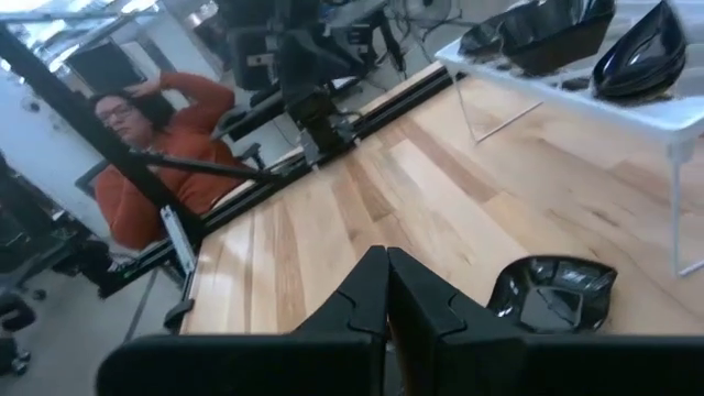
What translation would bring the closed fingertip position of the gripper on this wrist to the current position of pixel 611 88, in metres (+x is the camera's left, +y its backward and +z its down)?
(-0.164, -0.129, -0.094)

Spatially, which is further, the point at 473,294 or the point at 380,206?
the point at 380,206

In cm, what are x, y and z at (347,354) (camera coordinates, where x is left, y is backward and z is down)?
(0.1, -3.5, 1.5)

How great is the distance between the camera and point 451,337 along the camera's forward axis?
5.7 centimetres

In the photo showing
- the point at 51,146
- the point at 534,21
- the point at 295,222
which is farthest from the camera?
the point at 51,146

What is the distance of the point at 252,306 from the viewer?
509 millimetres

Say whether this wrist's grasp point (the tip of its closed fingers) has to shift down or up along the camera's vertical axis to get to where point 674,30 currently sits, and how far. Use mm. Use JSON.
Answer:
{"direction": "up", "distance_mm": 128}

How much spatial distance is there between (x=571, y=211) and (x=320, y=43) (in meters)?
0.325

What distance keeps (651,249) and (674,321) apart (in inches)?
2.65

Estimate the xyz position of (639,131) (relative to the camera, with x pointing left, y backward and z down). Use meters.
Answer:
(-0.176, -0.217, -0.042)

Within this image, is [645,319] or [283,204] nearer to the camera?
[645,319]

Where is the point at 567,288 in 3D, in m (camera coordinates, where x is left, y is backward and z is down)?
(-0.175, -0.290, 0.072)

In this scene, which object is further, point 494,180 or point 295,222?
point 295,222

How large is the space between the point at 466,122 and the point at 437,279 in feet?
1.742

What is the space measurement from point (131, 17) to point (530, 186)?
4.539 metres

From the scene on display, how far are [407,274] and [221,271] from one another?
0.599m

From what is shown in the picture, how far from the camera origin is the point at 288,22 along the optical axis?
1.266ft

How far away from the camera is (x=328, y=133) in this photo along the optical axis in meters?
0.746

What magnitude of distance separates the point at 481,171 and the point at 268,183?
0.454 metres

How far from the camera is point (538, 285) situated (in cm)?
30.3

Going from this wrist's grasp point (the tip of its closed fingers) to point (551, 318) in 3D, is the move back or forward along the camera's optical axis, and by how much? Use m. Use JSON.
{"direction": "forward", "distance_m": 0.170}

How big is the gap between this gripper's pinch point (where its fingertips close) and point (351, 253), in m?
0.386

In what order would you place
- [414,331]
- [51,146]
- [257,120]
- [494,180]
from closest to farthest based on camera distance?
[414,331], [494,180], [257,120], [51,146]

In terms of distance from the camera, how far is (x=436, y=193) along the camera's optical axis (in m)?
0.492

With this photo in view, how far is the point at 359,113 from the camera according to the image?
2.659 ft

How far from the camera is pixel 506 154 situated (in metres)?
0.479

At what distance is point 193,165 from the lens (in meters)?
0.720
